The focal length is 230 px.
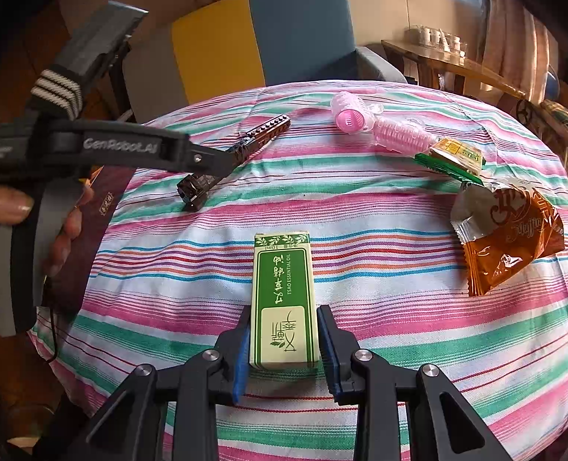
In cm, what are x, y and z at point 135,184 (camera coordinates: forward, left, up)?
(25.9, 20.2, 6.7)

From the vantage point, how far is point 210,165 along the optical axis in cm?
13.9

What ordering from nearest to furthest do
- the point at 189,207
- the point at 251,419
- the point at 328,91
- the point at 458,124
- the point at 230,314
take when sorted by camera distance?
the point at 251,419, the point at 230,314, the point at 189,207, the point at 458,124, the point at 328,91

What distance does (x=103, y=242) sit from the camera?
20.4 cm

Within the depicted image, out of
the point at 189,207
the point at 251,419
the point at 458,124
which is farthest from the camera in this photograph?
the point at 458,124

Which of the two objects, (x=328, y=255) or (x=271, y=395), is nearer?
(x=271, y=395)

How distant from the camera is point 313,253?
14.5 centimetres

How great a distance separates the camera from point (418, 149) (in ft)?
0.57

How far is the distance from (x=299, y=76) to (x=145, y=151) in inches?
34.83

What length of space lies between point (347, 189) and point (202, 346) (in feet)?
0.51

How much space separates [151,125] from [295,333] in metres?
0.50

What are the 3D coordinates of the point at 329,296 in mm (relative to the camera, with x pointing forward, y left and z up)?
(125, -26, -37)

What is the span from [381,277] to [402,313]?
0.085 ft

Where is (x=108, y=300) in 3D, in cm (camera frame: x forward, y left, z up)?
(15.1, 15.8, -5.8)

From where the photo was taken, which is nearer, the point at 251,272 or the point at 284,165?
the point at 251,272

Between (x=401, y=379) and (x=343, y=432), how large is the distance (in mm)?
48

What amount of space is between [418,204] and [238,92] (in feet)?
1.33

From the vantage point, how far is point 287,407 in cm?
8.9

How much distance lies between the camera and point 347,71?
27.53 inches

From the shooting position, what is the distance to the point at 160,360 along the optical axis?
0.373 ft

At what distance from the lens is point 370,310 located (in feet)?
0.38

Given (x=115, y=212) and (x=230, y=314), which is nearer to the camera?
(x=230, y=314)

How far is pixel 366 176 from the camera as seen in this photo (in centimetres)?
18.4
